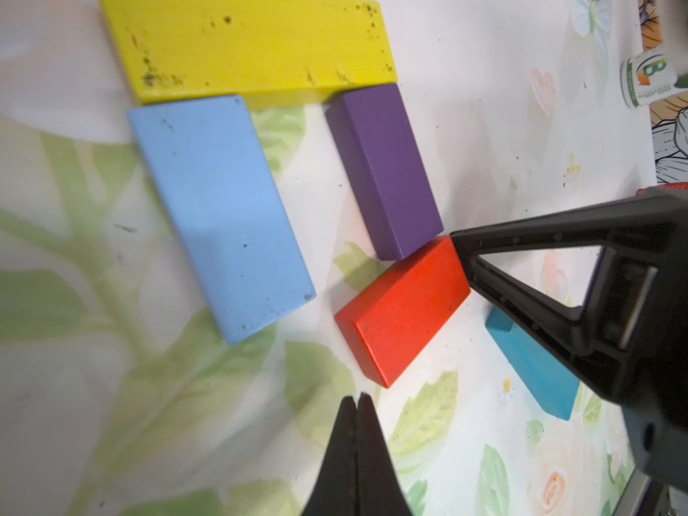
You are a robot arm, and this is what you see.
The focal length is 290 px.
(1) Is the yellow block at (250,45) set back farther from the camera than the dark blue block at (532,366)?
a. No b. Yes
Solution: a. No
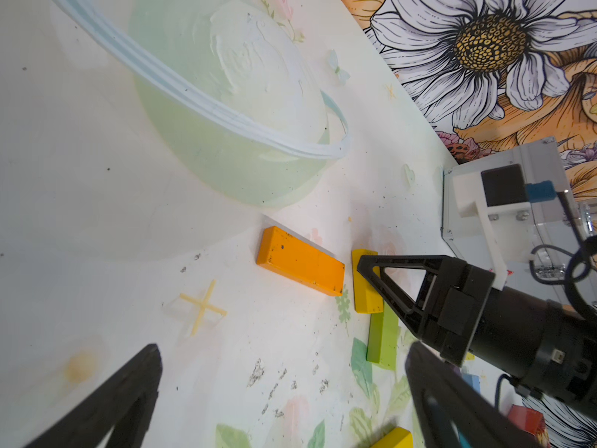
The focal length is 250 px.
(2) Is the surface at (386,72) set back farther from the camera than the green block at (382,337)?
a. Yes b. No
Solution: a. Yes
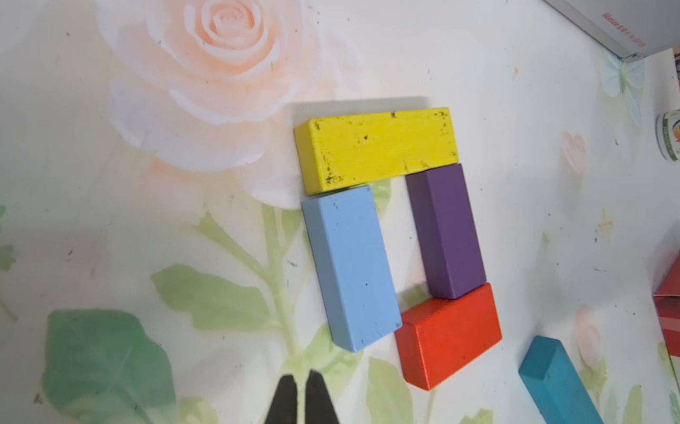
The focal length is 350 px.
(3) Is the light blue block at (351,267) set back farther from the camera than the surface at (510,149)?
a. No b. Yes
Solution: a. No
